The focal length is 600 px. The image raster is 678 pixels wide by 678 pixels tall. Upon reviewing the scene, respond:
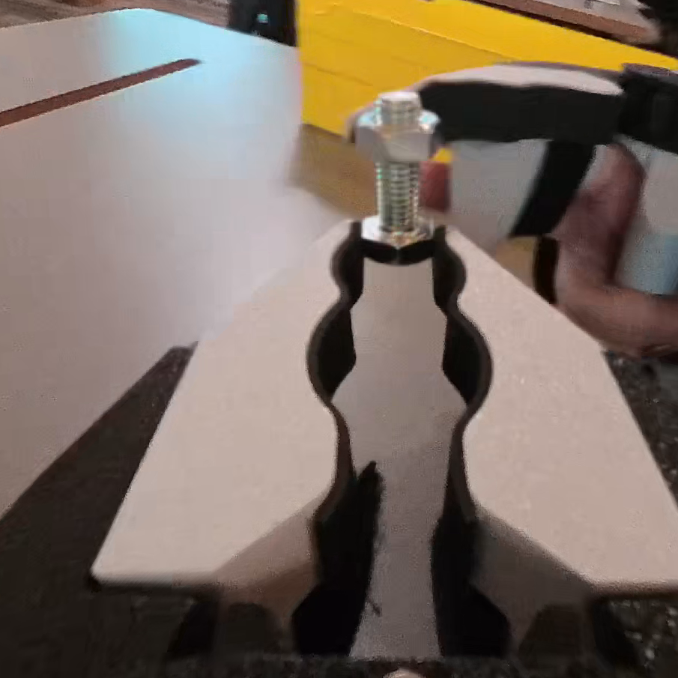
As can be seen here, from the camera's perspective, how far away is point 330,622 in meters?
0.182

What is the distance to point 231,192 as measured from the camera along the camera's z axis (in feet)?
1.276

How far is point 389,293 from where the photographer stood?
0.322 metres

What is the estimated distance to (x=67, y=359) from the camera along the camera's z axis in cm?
25.3

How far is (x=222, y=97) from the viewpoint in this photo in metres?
0.532

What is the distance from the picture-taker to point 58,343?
10.25 inches
